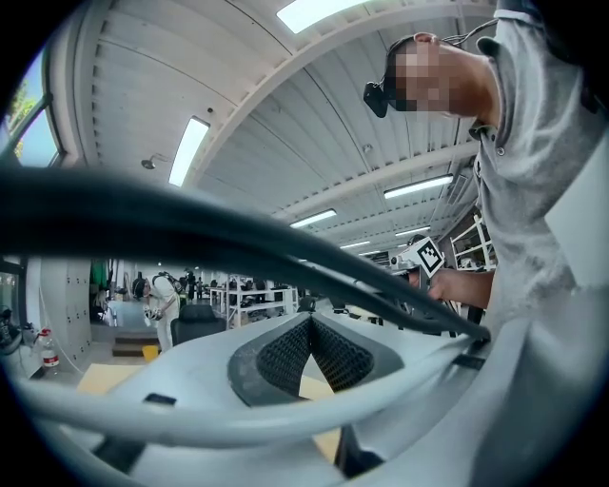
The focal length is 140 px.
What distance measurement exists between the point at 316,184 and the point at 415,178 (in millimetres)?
1915

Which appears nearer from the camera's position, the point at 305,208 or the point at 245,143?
the point at 245,143

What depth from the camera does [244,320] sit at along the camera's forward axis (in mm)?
2883

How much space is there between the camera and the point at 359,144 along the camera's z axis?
1.64 meters

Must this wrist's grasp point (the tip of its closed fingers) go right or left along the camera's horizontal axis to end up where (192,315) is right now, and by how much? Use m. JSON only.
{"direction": "left", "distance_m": 1.044}

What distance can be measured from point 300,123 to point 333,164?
82.9 centimetres

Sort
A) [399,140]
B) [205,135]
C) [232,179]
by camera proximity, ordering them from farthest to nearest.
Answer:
[232,179]
[399,140]
[205,135]

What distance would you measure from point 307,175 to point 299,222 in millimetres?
1216

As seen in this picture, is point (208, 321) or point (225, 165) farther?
point (225, 165)

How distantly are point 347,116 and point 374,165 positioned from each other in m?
0.98

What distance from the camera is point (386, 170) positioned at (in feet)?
6.61

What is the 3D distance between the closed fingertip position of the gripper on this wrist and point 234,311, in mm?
3583

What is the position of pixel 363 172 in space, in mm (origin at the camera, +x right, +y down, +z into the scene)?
(952, -1171, 2183)

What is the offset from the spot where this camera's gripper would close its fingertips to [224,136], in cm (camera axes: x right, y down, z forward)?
(-89.0, -118.0, 108.8)

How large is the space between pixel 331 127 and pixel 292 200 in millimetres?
1697

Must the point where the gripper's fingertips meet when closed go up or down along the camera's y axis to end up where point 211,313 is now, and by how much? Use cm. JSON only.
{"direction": "down", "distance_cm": 60.4}

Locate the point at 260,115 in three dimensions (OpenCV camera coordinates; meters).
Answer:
(-0.500, -1.355, 1.198)

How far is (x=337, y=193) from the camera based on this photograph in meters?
2.53

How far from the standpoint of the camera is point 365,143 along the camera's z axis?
161.5 cm

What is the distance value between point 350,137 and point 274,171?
1.21 meters

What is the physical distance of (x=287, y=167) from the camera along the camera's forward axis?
2.03 meters

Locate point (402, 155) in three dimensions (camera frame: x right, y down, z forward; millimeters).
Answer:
(1459, -1326, 1757)

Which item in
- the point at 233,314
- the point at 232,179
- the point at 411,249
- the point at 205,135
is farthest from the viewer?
the point at 233,314

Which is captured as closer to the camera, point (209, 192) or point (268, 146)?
point (268, 146)

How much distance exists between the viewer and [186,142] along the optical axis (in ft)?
3.22

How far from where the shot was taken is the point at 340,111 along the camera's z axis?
1.21 metres

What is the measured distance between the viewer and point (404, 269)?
0.24 metres
